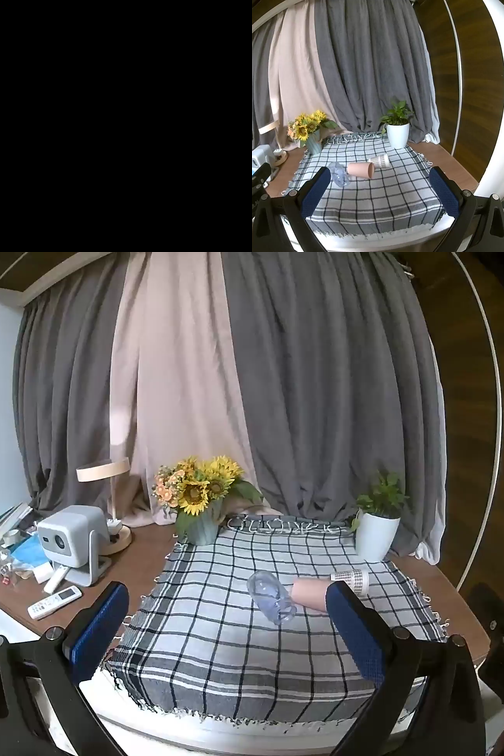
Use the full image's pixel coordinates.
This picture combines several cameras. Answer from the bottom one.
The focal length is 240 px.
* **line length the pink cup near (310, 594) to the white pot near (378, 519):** 31.5 cm
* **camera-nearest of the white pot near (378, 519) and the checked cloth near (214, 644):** the checked cloth
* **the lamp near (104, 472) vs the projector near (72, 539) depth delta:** 14.6 cm
